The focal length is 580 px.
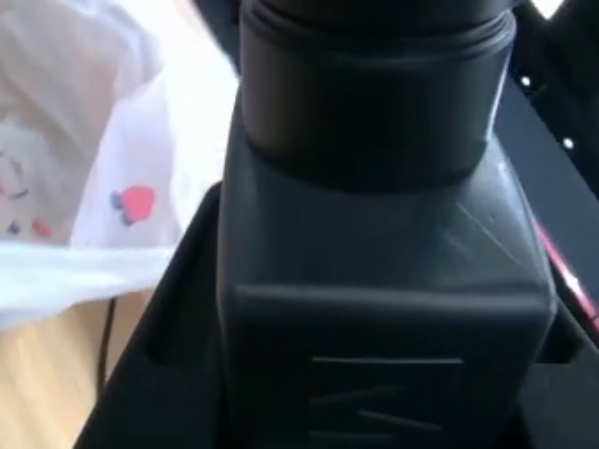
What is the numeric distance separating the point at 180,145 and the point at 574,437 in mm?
291

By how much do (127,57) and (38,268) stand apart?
20.1cm

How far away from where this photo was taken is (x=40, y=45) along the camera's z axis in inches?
16.45

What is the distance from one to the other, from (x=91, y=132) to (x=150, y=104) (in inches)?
3.84

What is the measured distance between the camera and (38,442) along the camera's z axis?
289mm

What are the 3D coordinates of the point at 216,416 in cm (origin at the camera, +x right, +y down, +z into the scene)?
(-1.0, 2.4, 7.3)

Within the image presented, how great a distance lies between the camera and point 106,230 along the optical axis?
0.359 meters

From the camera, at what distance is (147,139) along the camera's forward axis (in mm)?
366

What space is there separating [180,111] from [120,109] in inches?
2.20

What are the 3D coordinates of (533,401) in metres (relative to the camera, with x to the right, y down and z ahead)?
(0.030, 0.023, 0.075)

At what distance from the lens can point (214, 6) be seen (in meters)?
2.123

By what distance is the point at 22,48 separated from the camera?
0.423m

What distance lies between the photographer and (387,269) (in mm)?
63

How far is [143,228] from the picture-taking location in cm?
35.4

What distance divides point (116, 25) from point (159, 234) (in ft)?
0.509

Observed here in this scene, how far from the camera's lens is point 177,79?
35.7 centimetres

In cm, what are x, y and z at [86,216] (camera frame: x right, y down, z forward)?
(-13.4, -0.5, 36.6)
